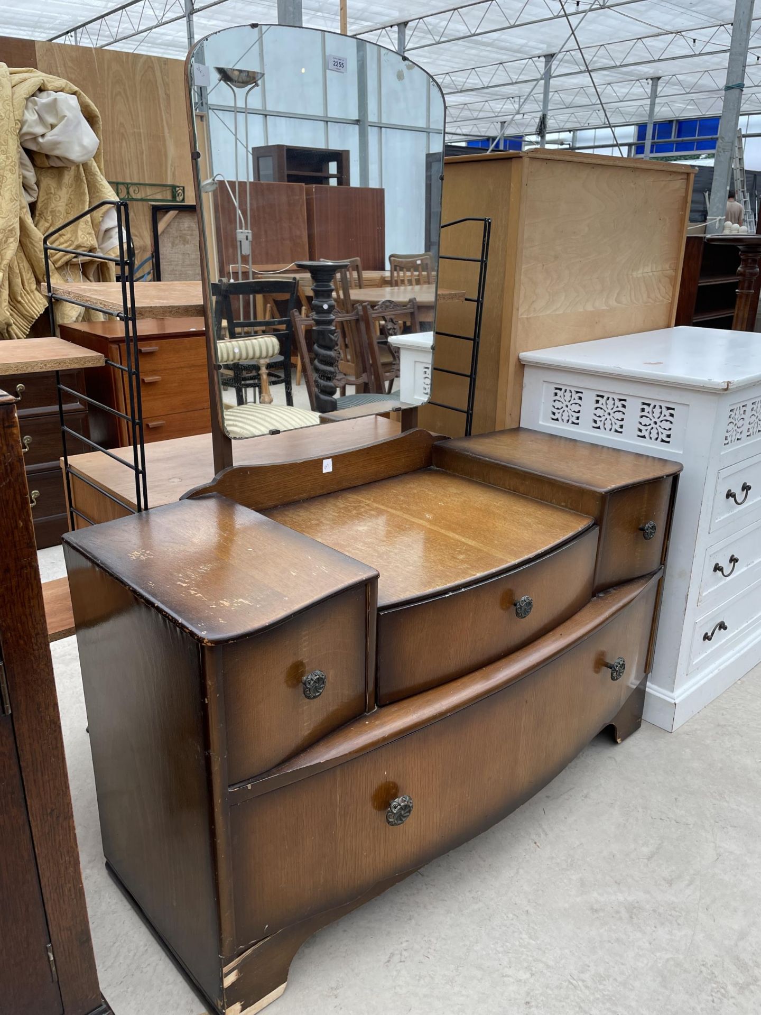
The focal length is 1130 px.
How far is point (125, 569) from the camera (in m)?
1.956
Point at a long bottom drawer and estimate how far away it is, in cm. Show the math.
Position in the image: (434, 771)
Endpoints: (237, 901), (650, 624)
Span in pixels = √((650 − 237)² + (901 − 624)²) = 497 px
True span ≈ 94.9 cm
Depth = focal length × true span / span in pixels = 1130 × 94.9 / 497 = 215.8 cm
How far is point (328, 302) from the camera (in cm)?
239.2
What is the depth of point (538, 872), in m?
2.387
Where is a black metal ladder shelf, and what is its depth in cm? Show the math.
Position in the image: (125, 370)
Endpoints: (94, 523), (98, 203)
Span in pixels = √((98 − 94)² + (523 − 203)²) = 320 px
True span ≈ 64.5 cm
Depth = focal length × true span / span in pixels = 1130 × 64.5 / 320 = 227.8 cm
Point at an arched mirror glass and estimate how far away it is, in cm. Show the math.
Position in the image: (316, 223)
Endpoints: (306, 28), (316, 421)
Span in pixels = √((316 − 306)² + (421 − 28)²) = 393 px
True span ≈ 80.0 cm
Depth = focal length × true span / span in pixels = 1130 × 80.0 / 393 = 230.0 cm
